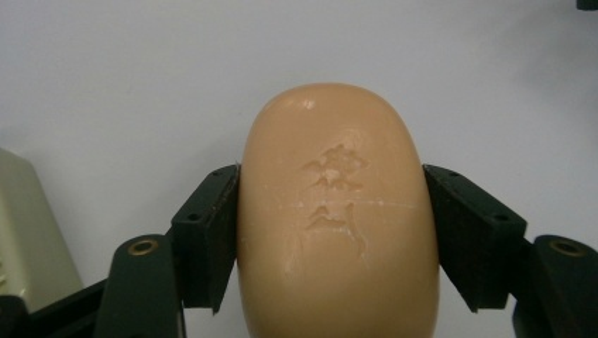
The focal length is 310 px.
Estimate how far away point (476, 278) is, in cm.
7.1
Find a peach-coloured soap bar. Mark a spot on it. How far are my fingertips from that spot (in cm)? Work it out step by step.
Where the fingertips would meet: at (325, 189), depth ≈ 11.4 cm
Peach-coloured soap bar: at (337, 237), depth ≈ 7.3 cm
Forward = object depth - fingertip depth = 7.3 - 11.4 = -4.1 cm
Right of the fingertips ≈ 0.0 cm
Down from the fingertips ≈ 0.9 cm
Straight-line distance = √(forward² + right² + down²) = √((-4.1)² + 0.0² + 0.9²) = 4.2 cm
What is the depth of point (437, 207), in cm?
8.5
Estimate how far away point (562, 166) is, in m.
0.175
